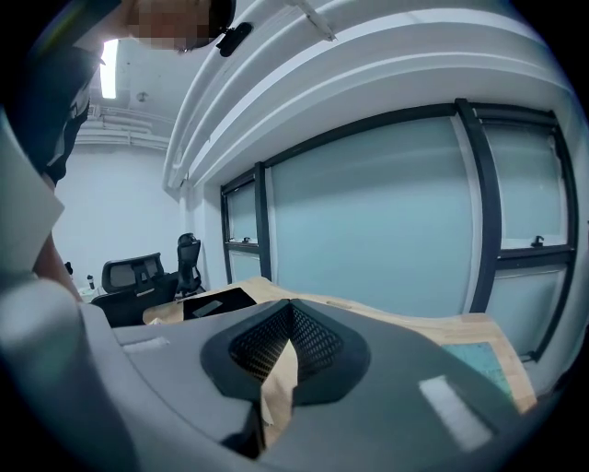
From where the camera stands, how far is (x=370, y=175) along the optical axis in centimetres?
78.0

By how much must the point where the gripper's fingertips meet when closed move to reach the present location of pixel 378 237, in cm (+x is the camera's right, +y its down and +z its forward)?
(53.4, -2.3, 67.8)

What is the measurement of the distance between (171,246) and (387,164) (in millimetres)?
3137

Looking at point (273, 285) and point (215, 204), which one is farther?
point (215, 204)

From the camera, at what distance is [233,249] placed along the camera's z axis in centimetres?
186.5

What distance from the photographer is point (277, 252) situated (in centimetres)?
134.8

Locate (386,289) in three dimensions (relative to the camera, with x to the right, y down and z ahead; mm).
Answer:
(597, 361, 759)

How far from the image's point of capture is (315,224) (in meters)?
1.06

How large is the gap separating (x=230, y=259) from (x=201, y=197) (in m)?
1.02

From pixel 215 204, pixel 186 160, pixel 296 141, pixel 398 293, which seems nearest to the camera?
pixel 398 293

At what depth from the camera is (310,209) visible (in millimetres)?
1082

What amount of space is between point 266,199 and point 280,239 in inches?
16.41

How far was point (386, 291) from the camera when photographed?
75.8cm

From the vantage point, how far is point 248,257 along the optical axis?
5.463ft

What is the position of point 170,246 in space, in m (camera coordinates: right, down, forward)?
(-2.207, 0.253, 2.019)

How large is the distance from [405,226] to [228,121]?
5.069 ft

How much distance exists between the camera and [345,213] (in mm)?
908

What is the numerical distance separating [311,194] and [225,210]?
55.74 inches

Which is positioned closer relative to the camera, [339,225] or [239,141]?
[339,225]

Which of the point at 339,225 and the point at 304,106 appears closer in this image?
the point at 304,106

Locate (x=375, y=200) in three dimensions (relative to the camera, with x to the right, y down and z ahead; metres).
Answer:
(0.504, -0.199, 0.781)

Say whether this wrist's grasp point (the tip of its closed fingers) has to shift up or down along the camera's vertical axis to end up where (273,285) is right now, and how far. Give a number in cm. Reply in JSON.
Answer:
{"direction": "down", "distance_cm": 28.8}

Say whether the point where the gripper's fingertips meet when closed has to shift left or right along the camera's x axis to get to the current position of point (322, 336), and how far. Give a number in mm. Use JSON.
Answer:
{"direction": "right", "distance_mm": 23}

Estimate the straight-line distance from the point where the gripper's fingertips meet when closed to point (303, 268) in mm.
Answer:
1095

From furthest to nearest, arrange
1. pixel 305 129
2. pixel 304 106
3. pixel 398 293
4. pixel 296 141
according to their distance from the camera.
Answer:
1. pixel 296 141
2. pixel 305 129
3. pixel 398 293
4. pixel 304 106

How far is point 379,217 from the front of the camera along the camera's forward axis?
772 millimetres

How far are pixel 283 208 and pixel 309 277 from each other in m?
0.64
